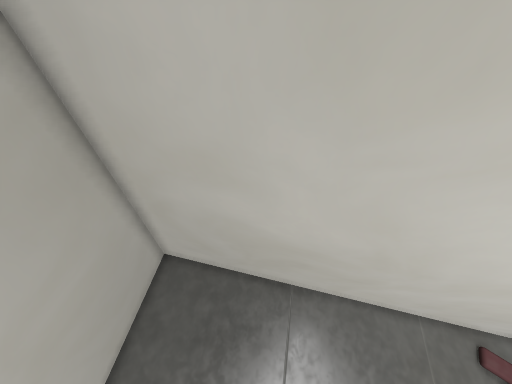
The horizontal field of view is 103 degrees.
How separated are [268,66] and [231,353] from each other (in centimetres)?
90.1

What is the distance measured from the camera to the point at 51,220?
32.5 centimetres

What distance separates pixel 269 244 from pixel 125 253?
40.4 cm

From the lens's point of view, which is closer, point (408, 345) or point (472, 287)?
point (472, 287)

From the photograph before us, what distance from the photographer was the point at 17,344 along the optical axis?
1.055ft

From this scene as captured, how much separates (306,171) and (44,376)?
0.624 metres

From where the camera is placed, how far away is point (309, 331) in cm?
82.5

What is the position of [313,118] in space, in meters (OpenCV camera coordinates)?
(0.067, -0.086, 0.240)

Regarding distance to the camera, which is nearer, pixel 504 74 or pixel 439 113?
pixel 504 74

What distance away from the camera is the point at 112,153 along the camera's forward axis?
0.372m

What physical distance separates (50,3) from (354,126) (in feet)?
1.084

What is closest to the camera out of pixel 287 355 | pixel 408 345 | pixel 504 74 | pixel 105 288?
pixel 504 74

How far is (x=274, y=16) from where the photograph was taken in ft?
0.564

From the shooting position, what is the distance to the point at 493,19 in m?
0.150

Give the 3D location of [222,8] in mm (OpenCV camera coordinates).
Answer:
(-28, -156, 174)

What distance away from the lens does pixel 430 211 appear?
335mm

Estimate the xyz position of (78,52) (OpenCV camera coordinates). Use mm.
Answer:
(-199, -156, 230)

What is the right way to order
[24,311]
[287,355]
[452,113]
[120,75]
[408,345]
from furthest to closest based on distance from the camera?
[408,345], [287,355], [24,311], [120,75], [452,113]

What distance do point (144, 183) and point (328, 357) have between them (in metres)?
0.905

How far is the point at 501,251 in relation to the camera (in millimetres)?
390

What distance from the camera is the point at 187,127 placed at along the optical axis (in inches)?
11.35

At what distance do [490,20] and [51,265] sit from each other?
60.7 centimetres

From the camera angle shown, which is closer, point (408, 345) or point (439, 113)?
point (439, 113)
